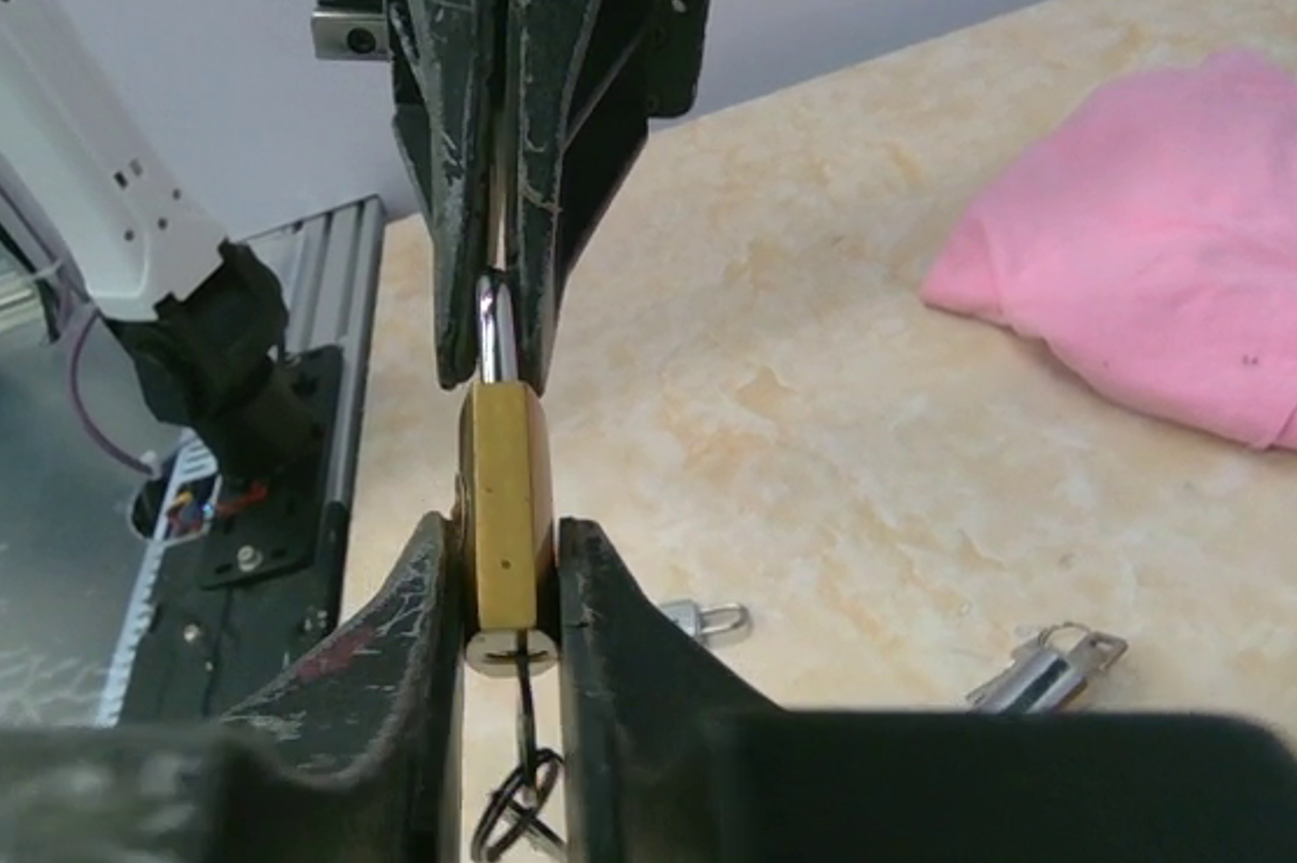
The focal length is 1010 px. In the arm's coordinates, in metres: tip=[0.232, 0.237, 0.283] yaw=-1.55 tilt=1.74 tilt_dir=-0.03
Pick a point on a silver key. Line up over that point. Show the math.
Silver key: at (724, 621)
Spot straight below the gripper: below the picture
Error right in the picture ~ 0.006 m
Error up in the picture ~ 0.178 m
Picture right, in the arm's axes = (cos(yaw), sin(yaw)) = (cos(-1.55), sin(-1.55)) = (0.021, -1.000)
Picture up, in the arm's axes = (-sin(yaw), cos(yaw)) = (1.000, 0.021)
Move = error right * picture right + error up * picture up = 0.006 * (0.021, -1.000) + 0.178 * (1.000, 0.021) = (0.178, -0.002) m
Target = tip + move = (0.232, 0.237) + (0.178, -0.002) = (0.410, 0.235) m
Length of the move = sqrt(0.178**2 + (-0.002)**2) = 0.178 m
Lined up to begin with (within 0.02 m)? 0.178 >= 0.02, so no
